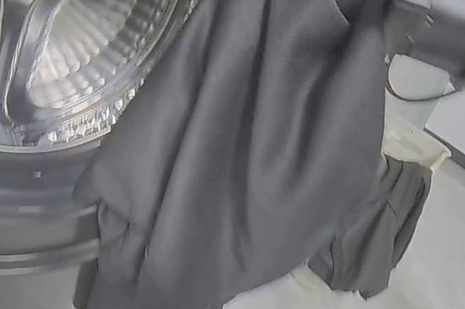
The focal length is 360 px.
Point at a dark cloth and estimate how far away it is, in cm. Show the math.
Pixel: (246, 149)
Edge pixels: (144, 83), (340, 221)
Apparent size = √((340 − 144)² + (221 − 83)²) = 240 px
True size ≈ 15.4 cm
Distance from the camera = focal length × true size ÷ apparent size = 360 × 15.4 ÷ 240 = 23.1 cm
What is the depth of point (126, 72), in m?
0.590
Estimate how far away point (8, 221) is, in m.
0.276
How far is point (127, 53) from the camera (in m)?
0.580
